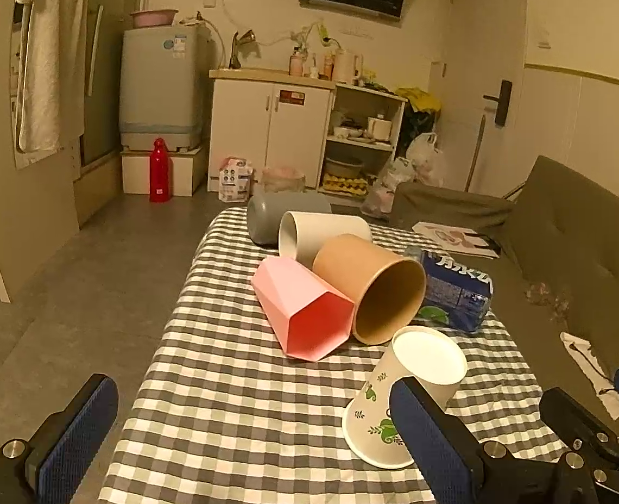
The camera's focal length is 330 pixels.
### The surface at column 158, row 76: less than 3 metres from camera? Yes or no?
Yes.

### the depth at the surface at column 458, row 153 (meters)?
About 1.88 metres.

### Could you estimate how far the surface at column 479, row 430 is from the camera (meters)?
About 0.23 metres.

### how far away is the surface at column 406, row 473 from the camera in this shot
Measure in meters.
About 0.19 metres.

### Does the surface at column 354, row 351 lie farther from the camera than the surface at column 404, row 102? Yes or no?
No.

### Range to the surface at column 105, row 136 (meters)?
About 1.59 metres.

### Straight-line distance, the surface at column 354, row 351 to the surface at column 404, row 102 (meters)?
About 2.10 metres.

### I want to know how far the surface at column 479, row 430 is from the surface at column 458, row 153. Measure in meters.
About 1.98 metres.

